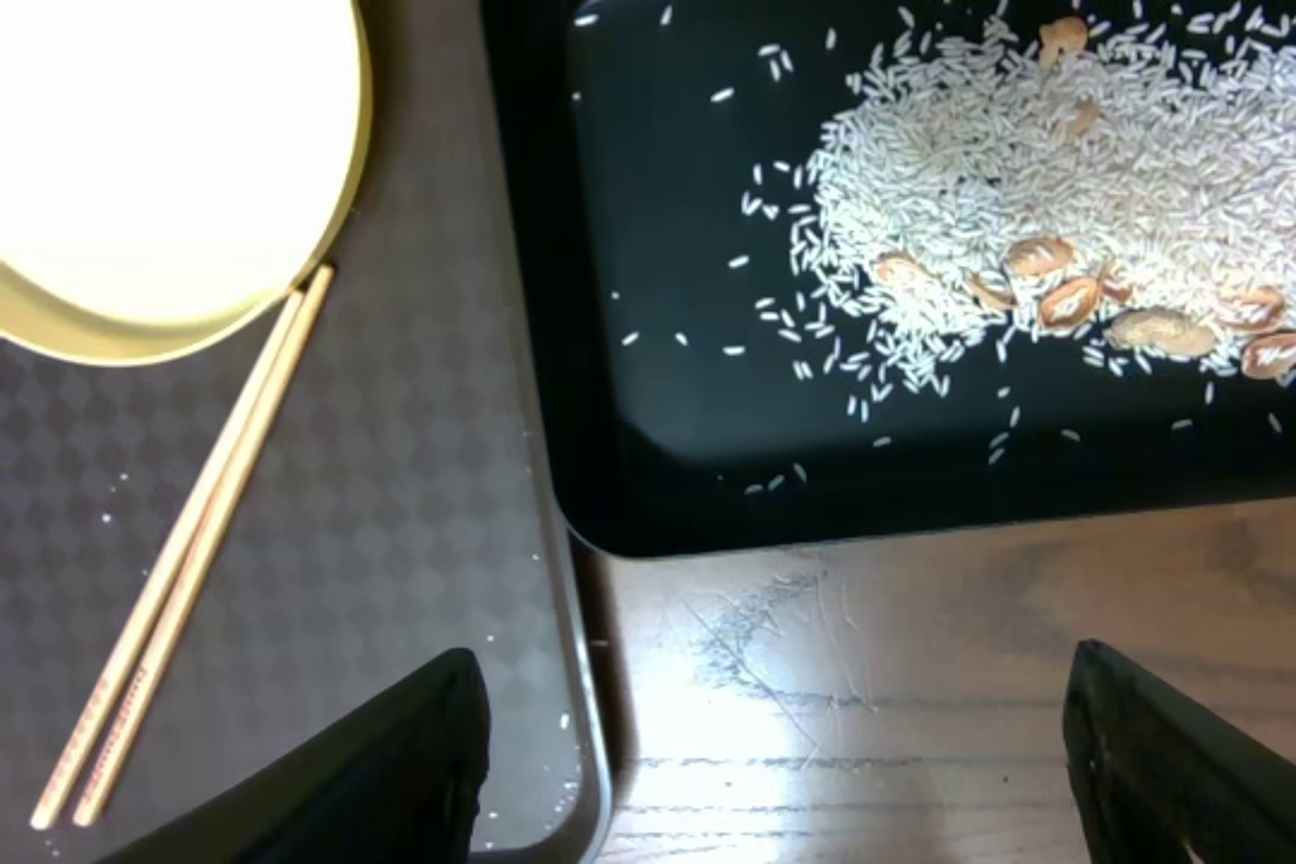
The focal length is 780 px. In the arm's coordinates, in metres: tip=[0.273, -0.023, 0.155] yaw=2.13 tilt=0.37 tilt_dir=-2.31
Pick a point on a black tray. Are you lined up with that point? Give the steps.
Black tray: pixel (680, 421)
Going straight down, the gripper lands at: (814, 501)
Offset right in the image: about -0.044 m
Offset up in the image: about 0.025 m
Image right, in the arm's axes = (cos(yaw), sin(yaw)) = (cos(2.13), sin(2.13)) = (-0.531, 0.848)
Image up, in the arm's axes = (-sin(yaw), cos(yaw)) = (-0.848, -0.531)
Move = offset right * image right + offset up * image up = -0.044 * (-0.531, 0.848) + 0.025 * (-0.848, -0.531) = (0.002, -0.051) m
Goal = tip + move = (0.273, -0.023) + (0.002, -0.051) = (0.275, -0.074) m
Distance to move = sqrt(0.002^2 + (-0.051)^2) = 0.051 m
Lined up (within 0.02 m)? 0.051 >= 0.02, so no
